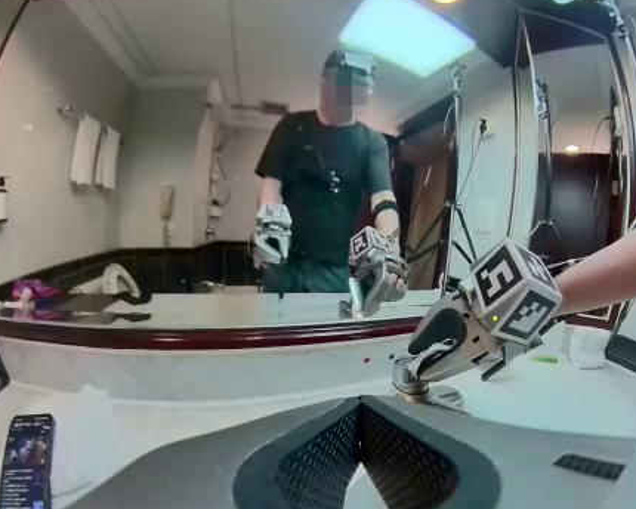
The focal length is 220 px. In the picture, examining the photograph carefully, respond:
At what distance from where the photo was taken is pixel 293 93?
1781mm

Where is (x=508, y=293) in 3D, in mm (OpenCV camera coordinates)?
(171, 32, 155)

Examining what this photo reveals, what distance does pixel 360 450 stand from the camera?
0.083 meters

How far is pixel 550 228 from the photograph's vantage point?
1.886 feet

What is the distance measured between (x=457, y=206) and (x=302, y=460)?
2.863ft

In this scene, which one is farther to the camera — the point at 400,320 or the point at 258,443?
the point at 400,320

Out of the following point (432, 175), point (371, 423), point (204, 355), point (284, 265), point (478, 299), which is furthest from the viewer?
point (432, 175)

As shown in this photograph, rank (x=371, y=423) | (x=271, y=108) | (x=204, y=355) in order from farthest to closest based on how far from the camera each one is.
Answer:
(x=271, y=108) → (x=204, y=355) → (x=371, y=423)

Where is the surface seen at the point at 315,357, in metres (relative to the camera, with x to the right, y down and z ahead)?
(-0.007, 0.165, 0.338)

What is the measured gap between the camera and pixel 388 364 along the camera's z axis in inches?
14.75

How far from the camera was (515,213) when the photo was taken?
711 millimetres

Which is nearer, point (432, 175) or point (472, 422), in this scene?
point (472, 422)

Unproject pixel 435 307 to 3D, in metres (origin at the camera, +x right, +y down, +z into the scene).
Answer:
(0.168, 0.074, 0.285)

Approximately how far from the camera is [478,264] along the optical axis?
0.696 ft

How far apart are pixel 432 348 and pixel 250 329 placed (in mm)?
261

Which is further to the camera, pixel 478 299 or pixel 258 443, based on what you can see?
pixel 478 299

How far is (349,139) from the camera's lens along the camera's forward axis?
901 mm

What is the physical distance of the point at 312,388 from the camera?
34.4cm

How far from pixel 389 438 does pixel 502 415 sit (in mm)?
394

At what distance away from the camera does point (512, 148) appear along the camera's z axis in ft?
2.386

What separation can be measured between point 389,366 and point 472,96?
1.386 meters

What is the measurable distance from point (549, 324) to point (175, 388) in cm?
67.2

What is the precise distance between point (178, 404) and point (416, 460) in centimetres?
39.0
